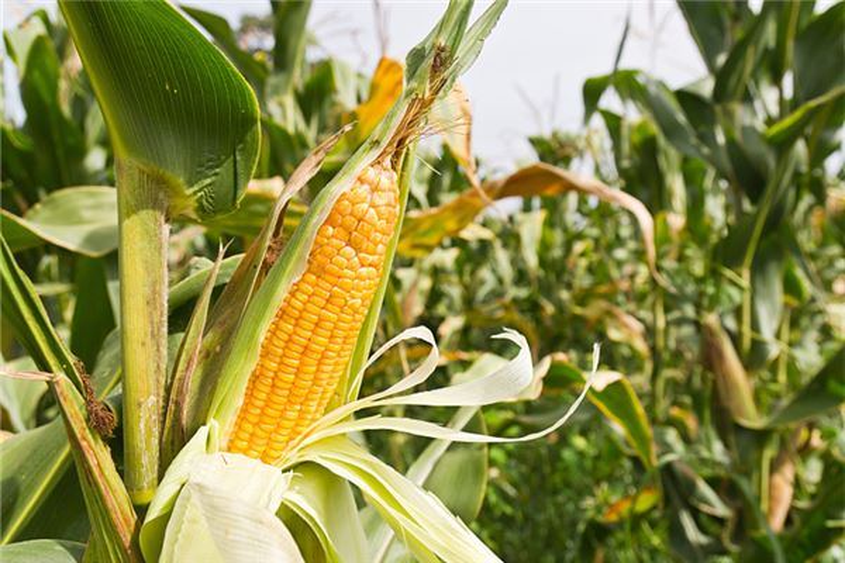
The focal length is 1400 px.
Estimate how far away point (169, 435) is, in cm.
90.2
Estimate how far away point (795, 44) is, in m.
1.897
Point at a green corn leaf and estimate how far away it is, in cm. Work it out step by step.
Position in the image: (611, 404)
Opposite edges: (552, 356), (656, 455)
Span in the image = sqrt((656 - 552)^2 + (455 - 356)^2) = 144 px
True span: about 14.5 cm
Depth = focal length * true span / span in the image = 1400 * 14.5 / 144 = 141.0 cm
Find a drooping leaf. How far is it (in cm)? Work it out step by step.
Position in the image: (516, 186)
Opposite edges: (406, 220), (634, 197)
Span in the image = sqrt((634 - 406)^2 + (220 - 197)^2) = 229 px
True span: about 25.4 cm
Depth = focal length * true span / span in the image = 1400 * 25.4 / 229 = 155.3 cm
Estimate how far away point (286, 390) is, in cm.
93.4
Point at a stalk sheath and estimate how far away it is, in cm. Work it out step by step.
Position in the image: (142, 321)
Opposite edges: (142, 169), (142, 504)
Span in the image = 504 - 169 = 335 px
True span: about 21.1 cm
Depth = focal length * true span / span in the image = 1400 * 21.1 / 335 = 88.2 cm
